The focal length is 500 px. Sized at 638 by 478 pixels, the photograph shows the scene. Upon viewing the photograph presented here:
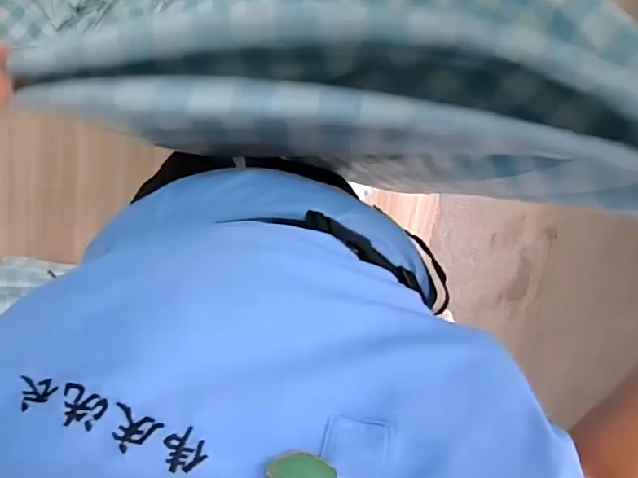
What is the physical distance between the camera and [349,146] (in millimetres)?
560

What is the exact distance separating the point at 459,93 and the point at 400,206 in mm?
876

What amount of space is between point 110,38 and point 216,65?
7.75 inches

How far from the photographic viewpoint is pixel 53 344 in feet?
0.52

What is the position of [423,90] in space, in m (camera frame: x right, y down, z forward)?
(0.123, -0.164, 0.541)

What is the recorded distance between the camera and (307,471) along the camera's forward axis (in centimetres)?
16.9

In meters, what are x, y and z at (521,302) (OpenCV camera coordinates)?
(0.829, 0.253, 1.892)

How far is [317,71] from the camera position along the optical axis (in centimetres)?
57.5

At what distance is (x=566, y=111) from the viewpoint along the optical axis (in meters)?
0.45

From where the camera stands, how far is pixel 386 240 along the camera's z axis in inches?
15.92

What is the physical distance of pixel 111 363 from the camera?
160 mm

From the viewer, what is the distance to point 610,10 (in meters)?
0.44

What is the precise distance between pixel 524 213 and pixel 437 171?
1.23 metres

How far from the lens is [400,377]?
21.1 cm

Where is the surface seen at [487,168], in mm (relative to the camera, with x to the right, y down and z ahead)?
(227, -91, 635)
